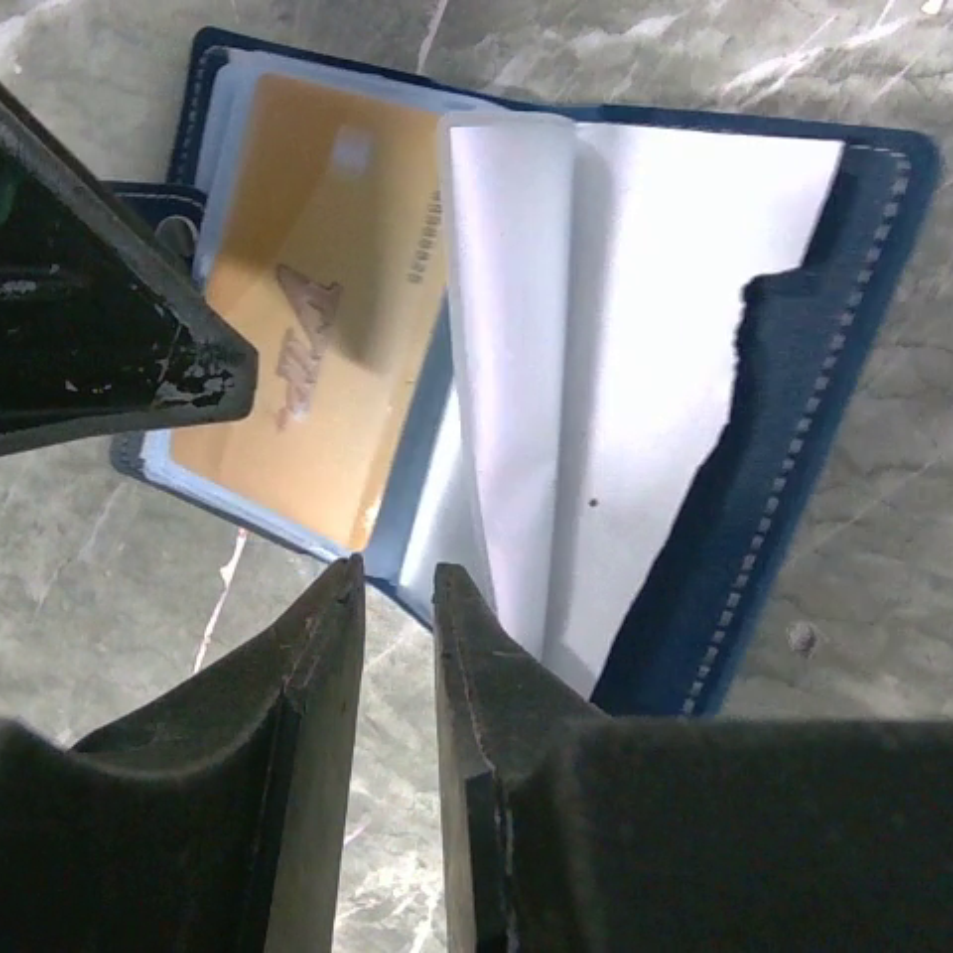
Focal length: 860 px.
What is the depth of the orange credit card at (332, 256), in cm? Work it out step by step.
Real span ~ 8.6 cm
Endpoints: (268, 506), (373, 99)
Span in the image = sqrt((373 - 268)**2 + (506 - 99)**2) = 420 px
Distance = focal length * real span / span in the image = 860 * 8.6 / 420 = 17.6 cm
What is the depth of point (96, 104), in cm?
20.7
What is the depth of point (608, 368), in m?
0.153
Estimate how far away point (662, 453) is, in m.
0.153
